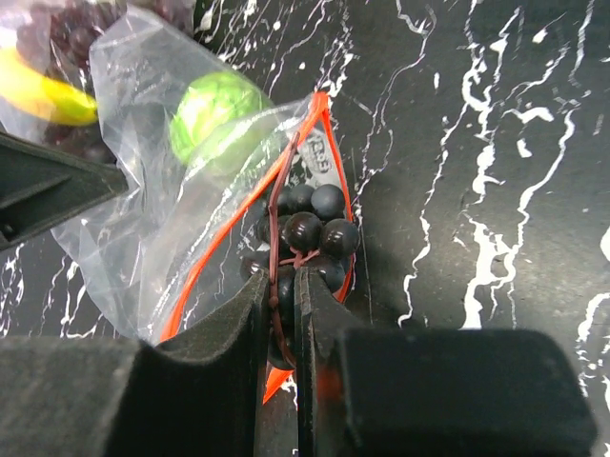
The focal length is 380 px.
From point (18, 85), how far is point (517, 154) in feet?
1.204

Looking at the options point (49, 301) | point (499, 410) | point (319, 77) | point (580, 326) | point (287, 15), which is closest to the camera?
point (499, 410)

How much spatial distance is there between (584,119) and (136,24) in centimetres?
29.9

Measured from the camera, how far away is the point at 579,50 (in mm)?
205

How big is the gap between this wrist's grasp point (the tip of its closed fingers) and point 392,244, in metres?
0.105

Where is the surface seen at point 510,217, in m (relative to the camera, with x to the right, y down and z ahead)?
(0.114, -0.008, 0.208)

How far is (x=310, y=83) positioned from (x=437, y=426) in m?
0.279

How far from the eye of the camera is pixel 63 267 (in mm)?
374

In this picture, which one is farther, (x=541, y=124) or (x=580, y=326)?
(x=541, y=124)

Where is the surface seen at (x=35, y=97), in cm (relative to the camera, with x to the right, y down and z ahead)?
(-21.3, -10.6, 29.3)

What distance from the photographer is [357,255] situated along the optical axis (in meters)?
0.242

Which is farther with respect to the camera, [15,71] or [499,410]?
[15,71]

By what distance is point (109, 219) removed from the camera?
1.076ft

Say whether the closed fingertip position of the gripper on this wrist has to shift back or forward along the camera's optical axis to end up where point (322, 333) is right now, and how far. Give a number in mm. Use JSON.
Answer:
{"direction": "back", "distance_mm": 70}

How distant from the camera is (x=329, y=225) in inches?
6.31

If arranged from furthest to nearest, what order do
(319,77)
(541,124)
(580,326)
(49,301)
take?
(49,301) → (319,77) → (541,124) → (580,326)

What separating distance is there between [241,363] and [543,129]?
213 millimetres

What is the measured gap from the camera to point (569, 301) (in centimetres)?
19.0

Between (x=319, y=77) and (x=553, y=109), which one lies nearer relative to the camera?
(x=553, y=109)

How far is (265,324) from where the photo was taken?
123 millimetres

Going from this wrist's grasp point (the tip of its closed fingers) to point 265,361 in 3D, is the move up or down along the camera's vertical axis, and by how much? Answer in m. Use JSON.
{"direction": "down", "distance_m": 0.026}

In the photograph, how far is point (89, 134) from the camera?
0.310 meters

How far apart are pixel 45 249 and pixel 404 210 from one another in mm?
373

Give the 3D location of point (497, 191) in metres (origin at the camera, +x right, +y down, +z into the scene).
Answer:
(0.109, -0.023, 0.212)

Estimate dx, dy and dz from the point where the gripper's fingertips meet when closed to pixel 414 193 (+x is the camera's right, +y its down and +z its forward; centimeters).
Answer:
(7.5, -4.1, 8.3)

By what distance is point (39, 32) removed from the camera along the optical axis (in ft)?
0.921

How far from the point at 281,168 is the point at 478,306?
0.448 feet
